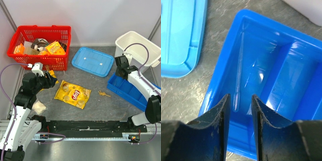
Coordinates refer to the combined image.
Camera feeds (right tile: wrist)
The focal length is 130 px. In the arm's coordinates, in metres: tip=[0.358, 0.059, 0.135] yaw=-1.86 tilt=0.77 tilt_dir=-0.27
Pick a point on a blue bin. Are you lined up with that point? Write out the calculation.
Blue bin: at (287, 67)
Spot straight below the gripper: (242, 83)
Error right in the picture ~ 0.090 m
Error up in the picture ~ 0.032 m
Picture right, in the arm's axes = (cos(yaw), sin(yaw)) = (cos(-1.86), sin(-1.86)) = (-0.285, -0.958)
Picture up, in the arm's axes = (-sin(yaw), cos(yaw)) = (0.958, -0.285)
Move = error right * picture right + error up * picture up = 0.090 * (-0.285, -0.958) + 0.032 * (0.958, -0.285) = (0.005, -0.095) m
New position = tip + move = (0.358, 0.059) + (0.005, -0.095) = (0.363, -0.036) m
Length of the move = sqrt(0.005**2 + (-0.095)**2) = 0.095 m
Lined up (within 0.02 m)? 0.095 >= 0.02, so no
